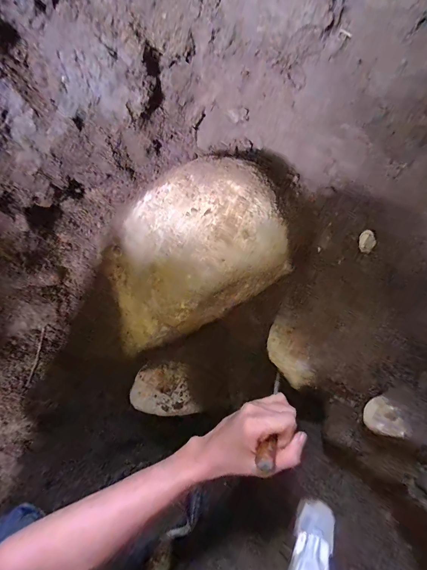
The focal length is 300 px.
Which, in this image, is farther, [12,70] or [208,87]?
[208,87]

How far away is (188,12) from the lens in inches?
13.65

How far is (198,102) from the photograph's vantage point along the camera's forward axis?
1.396 feet

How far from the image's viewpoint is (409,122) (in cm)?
33.7

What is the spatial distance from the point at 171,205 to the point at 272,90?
0.201 meters

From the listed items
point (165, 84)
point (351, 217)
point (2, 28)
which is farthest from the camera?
point (351, 217)

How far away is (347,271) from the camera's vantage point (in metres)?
0.430

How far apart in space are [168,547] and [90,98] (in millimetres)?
644

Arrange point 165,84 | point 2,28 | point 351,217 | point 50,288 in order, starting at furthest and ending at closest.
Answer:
point 50,288 → point 351,217 → point 165,84 → point 2,28

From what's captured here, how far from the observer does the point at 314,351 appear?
1.324ft

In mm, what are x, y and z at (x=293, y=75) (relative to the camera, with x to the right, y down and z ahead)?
(100, -262, 371)

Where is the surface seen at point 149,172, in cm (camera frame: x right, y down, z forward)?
(-10.6, -18.8, 49.5)

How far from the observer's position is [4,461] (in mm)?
479

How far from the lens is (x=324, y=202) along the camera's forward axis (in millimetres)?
451

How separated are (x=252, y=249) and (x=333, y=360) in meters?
0.186

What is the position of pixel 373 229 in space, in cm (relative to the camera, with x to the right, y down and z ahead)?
(22.9, -7.9, 42.4)

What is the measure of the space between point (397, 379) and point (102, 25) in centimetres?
54.0

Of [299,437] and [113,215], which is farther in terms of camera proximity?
[113,215]

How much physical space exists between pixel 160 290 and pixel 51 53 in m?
0.303

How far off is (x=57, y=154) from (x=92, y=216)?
134 millimetres

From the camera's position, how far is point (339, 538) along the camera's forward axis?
42.3cm

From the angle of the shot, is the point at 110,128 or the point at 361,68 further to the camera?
the point at 110,128

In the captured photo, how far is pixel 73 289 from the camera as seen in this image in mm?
533
